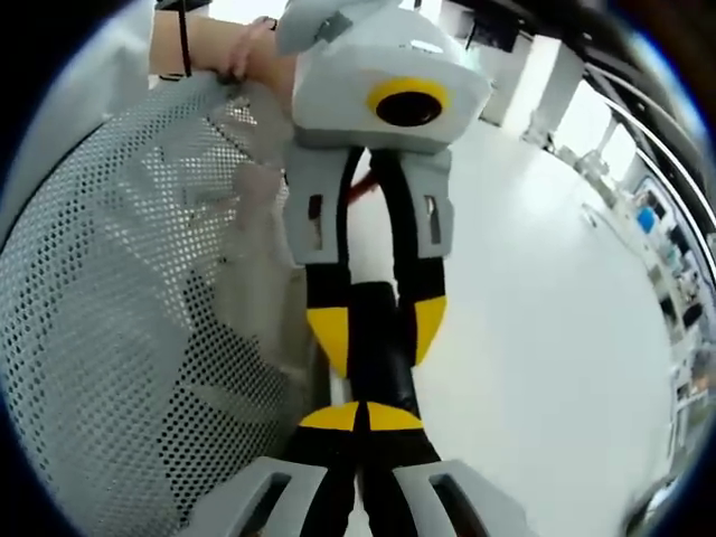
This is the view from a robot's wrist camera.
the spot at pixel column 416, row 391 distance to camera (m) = 0.138
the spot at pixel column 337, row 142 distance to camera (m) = 0.090
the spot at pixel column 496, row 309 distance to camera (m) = 0.178
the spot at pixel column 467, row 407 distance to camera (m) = 0.134
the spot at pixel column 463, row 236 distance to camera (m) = 0.218
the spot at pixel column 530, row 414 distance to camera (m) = 0.132
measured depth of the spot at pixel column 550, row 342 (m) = 0.167
